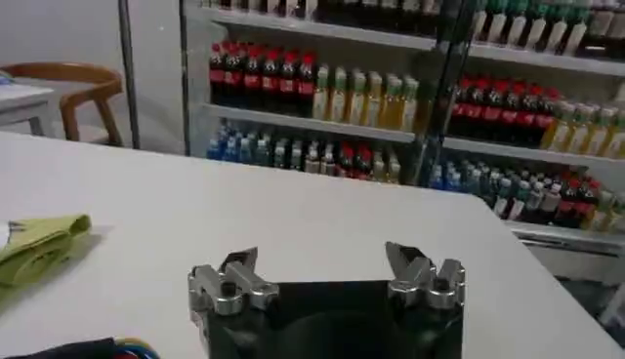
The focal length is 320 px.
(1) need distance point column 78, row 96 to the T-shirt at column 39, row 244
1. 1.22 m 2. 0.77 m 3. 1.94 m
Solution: 1. 1.22 m
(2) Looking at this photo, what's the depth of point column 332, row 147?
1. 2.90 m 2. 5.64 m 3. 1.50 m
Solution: 3. 1.50 m
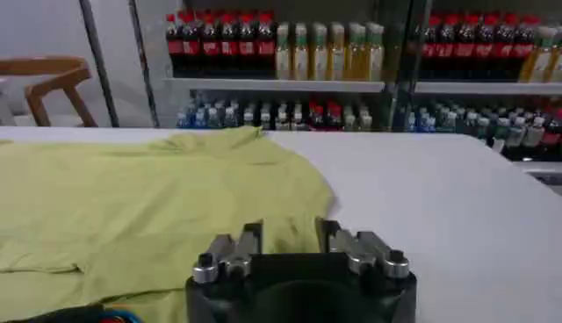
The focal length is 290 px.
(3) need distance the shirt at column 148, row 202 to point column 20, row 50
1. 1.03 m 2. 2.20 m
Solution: 2. 2.20 m
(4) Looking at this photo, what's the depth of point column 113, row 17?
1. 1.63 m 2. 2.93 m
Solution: 1. 1.63 m
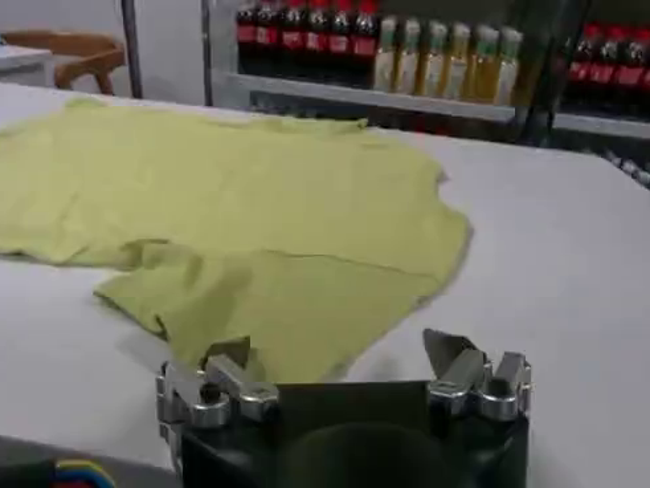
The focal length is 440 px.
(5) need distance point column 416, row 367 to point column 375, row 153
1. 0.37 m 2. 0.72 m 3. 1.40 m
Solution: 1. 0.37 m
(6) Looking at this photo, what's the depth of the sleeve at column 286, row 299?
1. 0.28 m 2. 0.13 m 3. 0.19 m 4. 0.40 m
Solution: 1. 0.28 m
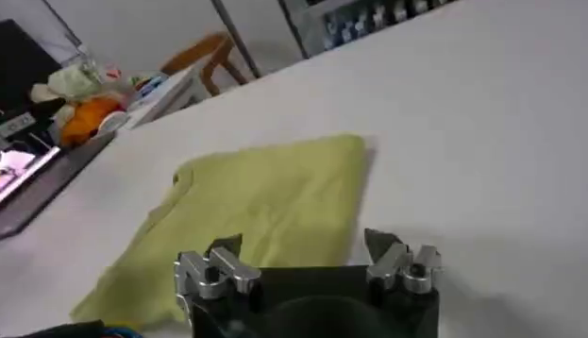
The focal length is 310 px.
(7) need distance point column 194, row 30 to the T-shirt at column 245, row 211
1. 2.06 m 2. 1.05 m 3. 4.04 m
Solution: 1. 2.06 m
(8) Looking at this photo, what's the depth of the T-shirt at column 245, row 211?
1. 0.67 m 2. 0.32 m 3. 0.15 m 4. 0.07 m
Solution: 2. 0.32 m
